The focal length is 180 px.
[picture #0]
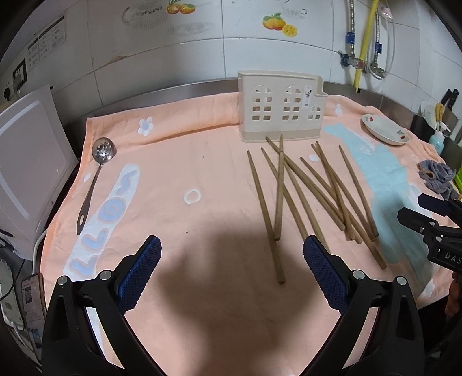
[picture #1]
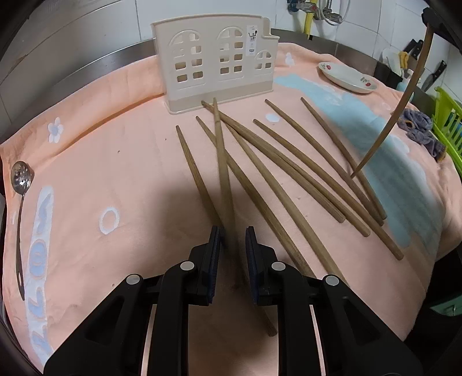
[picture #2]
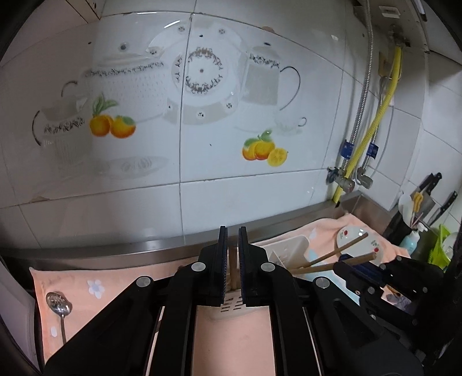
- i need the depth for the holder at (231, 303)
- I'd estimate 23.1 cm.
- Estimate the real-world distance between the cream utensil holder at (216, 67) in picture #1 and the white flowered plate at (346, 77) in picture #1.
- 44.8 cm or so.
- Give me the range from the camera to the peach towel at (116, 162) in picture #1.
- About 17.8 cm from the camera.
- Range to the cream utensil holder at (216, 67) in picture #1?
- Roughly 20.6 cm from the viewpoint.
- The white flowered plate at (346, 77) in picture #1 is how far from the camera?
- 38.4 cm, roughly.
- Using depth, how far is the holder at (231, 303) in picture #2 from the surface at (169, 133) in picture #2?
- 26.3 cm
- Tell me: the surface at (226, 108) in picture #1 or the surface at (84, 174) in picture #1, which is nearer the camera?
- The surface at (84, 174) in picture #1, it seems.
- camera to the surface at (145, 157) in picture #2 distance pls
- The camera is 21.9 cm from the surface at (145, 157) in picture #2.
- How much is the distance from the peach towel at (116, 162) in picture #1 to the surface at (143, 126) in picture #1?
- They're about 7.1 cm apart.
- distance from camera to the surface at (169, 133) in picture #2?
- It's 21.8 cm away.
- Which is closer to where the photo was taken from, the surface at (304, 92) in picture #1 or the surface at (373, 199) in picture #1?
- The nearer one is the surface at (373, 199) in picture #1.
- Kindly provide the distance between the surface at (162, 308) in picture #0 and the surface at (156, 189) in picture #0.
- The distance is about 18.0 cm.
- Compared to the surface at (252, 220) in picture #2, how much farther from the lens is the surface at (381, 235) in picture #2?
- It's 8.9 cm farther away.
